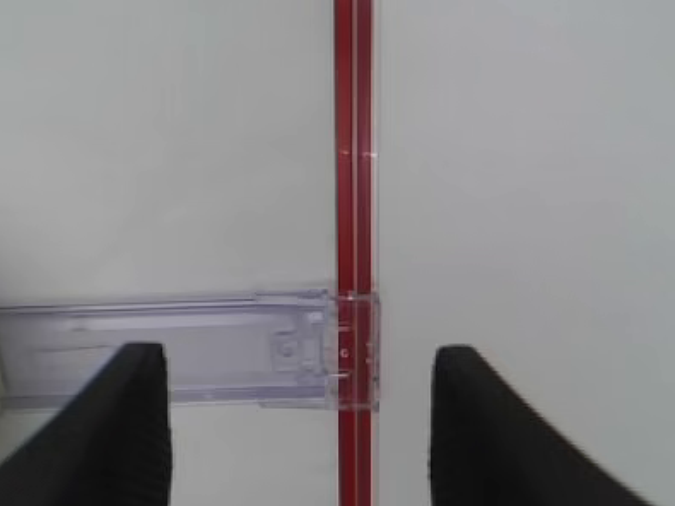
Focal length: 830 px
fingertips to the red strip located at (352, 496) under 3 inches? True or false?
true
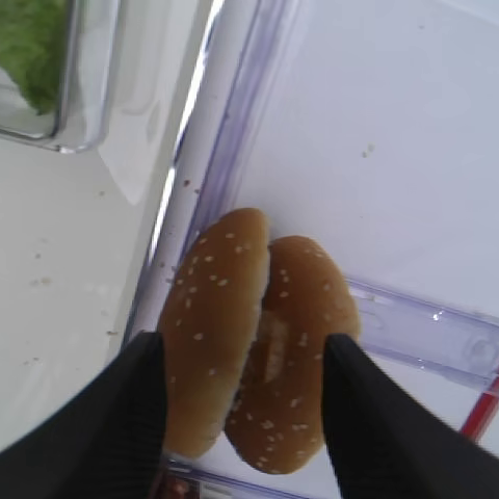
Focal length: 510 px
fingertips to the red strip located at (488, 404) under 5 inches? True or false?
false
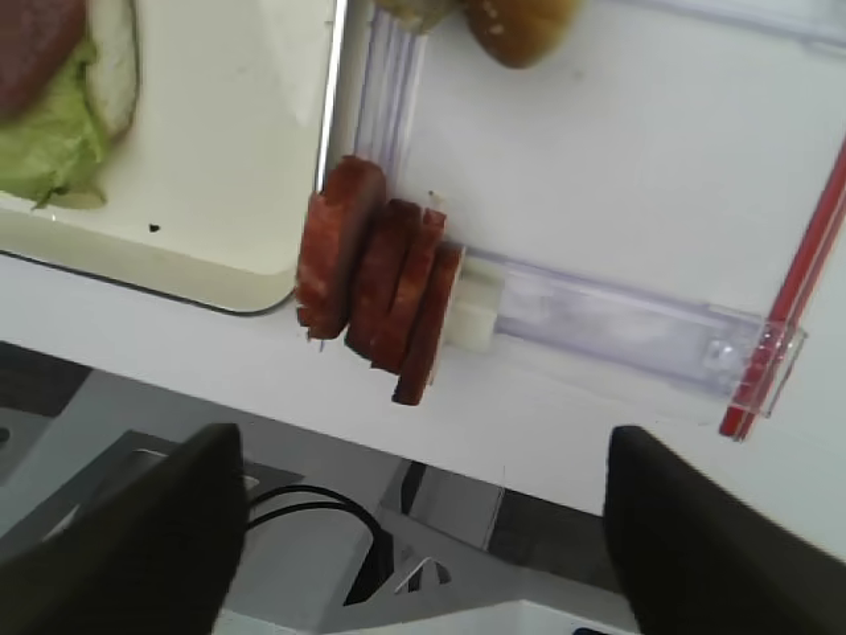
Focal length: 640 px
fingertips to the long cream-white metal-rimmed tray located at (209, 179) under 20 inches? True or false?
true
